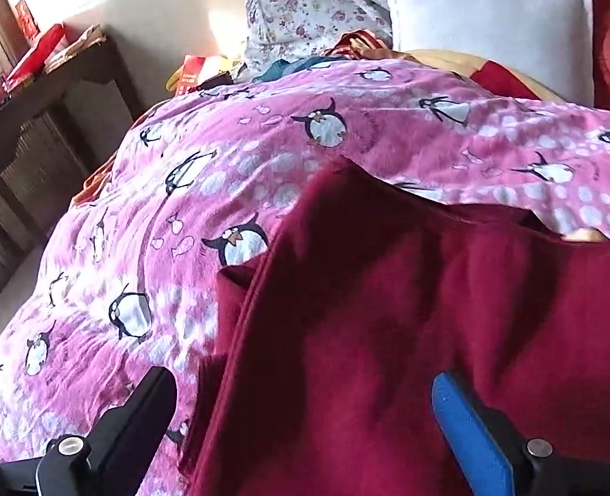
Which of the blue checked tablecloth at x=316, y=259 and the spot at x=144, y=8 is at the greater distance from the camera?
no blue checked tablecloth in this image
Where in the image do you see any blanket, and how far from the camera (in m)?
x=252, y=147, 0.291 meters
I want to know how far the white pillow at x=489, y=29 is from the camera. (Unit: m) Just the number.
0.469
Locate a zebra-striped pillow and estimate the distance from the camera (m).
zebra-striped pillow not visible
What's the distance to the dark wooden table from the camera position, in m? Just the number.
1.118
